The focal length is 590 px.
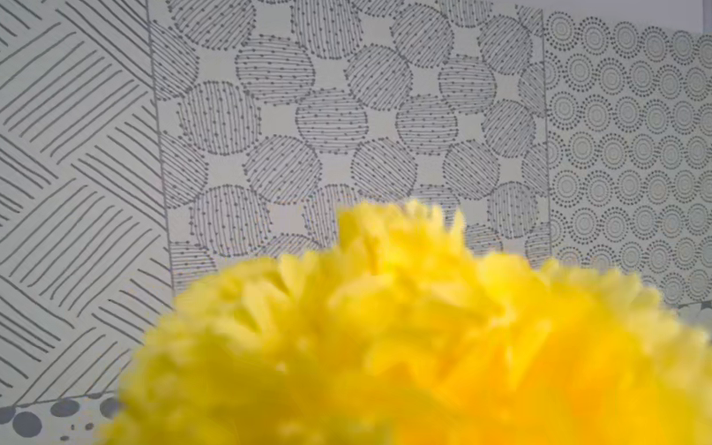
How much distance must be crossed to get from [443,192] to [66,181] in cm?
34.0

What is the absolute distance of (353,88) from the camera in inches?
23.53

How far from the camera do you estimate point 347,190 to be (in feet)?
1.928

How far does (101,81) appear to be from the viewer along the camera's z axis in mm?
516

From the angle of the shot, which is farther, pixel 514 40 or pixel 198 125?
pixel 514 40

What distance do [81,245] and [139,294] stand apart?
0.055 meters

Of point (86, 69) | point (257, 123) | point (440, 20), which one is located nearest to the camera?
point (86, 69)

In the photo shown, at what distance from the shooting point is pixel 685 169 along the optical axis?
29.95 inches

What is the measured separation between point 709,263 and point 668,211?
0.348ft

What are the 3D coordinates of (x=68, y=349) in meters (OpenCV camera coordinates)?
(-0.225, 0.097, 0.491)

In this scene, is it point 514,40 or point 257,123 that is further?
point 514,40

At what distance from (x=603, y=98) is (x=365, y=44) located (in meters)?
0.306

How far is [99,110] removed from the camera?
0.514 m

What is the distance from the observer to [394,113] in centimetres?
61.1

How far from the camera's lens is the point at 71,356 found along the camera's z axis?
1.613 ft

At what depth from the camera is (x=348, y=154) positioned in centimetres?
59.0

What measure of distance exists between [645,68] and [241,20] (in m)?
0.495

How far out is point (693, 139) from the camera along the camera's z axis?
0.768m

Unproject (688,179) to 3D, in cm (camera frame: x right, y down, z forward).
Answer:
(44.4, -5.3, 76.2)

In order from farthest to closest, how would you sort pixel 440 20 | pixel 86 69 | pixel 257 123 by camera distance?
pixel 440 20 → pixel 257 123 → pixel 86 69

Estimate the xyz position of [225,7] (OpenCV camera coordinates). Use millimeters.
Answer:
(-108, -169, 559)

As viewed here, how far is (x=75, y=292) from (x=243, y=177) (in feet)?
0.531
